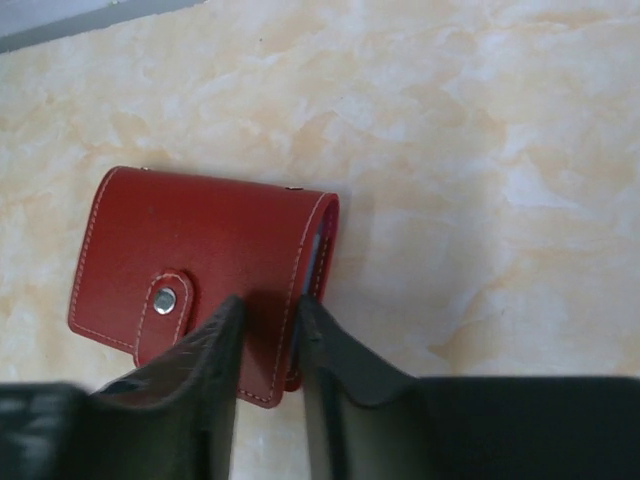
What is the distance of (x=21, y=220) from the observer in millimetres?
219

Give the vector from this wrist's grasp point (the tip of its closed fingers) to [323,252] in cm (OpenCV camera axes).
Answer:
(1.7, -1.7, 0.7)

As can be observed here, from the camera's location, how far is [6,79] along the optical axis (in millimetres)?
250

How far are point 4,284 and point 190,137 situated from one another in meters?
0.13

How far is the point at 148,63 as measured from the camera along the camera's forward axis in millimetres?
214

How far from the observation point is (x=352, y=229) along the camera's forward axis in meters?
0.16

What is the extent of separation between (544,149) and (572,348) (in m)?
0.06

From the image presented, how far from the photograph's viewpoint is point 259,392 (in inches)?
5.55

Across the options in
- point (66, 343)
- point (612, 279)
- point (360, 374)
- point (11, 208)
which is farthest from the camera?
point (11, 208)

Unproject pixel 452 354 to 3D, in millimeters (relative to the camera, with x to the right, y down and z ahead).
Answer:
(42, 37, 143)

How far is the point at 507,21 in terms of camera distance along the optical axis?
0.529ft

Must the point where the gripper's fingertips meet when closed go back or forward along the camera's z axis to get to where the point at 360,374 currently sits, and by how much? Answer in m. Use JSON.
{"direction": "back", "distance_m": 0.068}

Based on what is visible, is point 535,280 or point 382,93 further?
point 382,93

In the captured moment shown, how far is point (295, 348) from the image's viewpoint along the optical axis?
14.3 cm

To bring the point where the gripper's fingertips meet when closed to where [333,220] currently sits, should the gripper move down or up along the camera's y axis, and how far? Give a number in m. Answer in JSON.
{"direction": "up", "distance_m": 0.028}

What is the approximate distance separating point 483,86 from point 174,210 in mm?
122

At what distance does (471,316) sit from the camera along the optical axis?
0.471 ft

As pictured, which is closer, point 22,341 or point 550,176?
point 550,176

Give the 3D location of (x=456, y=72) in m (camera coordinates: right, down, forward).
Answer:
(0.050, -0.061, 0.163)

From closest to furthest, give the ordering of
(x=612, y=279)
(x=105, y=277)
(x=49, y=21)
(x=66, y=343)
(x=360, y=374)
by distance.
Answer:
(x=360, y=374) < (x=612, y=279) < (x=105, y=277) < (x=66, y=343) < (x=49, y=21)

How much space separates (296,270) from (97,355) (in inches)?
4.35

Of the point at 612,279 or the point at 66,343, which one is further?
the point at 66,343

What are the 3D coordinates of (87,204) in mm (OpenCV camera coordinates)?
(-116, -18, 206)

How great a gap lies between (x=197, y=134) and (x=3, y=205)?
12.9cm

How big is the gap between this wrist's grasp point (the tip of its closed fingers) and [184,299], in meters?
0.03

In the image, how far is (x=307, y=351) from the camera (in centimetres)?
11.0

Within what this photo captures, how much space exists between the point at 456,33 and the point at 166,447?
0.556 feet
